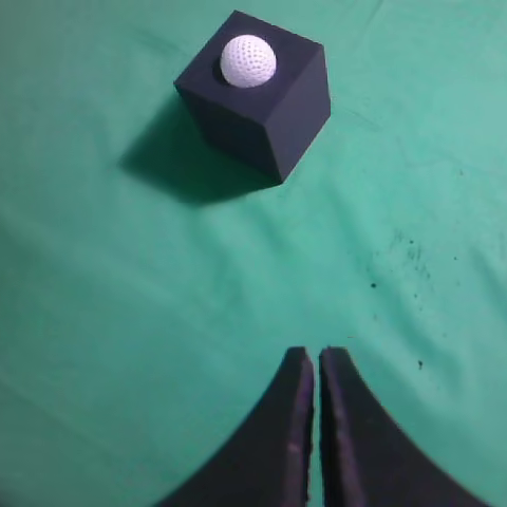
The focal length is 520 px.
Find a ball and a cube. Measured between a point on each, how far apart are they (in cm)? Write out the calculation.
Ball: at (248, 58), depth ≈ 36.5 cm
Cube: at (265, 124), depth ≈ 35.9 cm
Difference in the image plane ≈ 4.9 cm
Depth difference = 36.5 - 35.9 = 0.6 cm
Distance = sqrt(difference in the image plane^2 + depth difference^2) = sqrt(4.9^2 + 0.6^2) = 4.9 cm
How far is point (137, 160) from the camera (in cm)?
45.8
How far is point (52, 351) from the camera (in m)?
0.392
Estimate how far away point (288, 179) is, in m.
0.437
